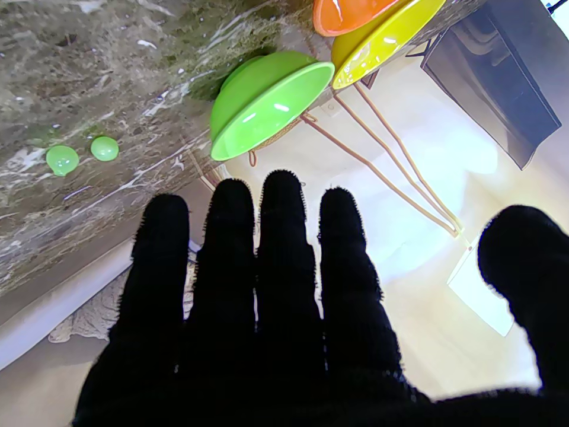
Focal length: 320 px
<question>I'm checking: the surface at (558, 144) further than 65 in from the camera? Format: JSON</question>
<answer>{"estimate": false}</answer>
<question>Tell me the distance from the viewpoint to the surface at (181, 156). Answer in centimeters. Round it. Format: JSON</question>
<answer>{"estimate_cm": 43}</answer>
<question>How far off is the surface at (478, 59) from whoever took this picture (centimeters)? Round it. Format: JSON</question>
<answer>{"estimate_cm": 106}</answer>
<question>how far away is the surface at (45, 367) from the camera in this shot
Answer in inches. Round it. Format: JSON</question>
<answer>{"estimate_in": 18}</answer>
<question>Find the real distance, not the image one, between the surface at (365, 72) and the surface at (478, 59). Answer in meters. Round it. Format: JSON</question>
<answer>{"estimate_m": 0.87}</answer>
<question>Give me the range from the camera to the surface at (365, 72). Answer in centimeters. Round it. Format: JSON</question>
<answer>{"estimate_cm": 43}</answer>
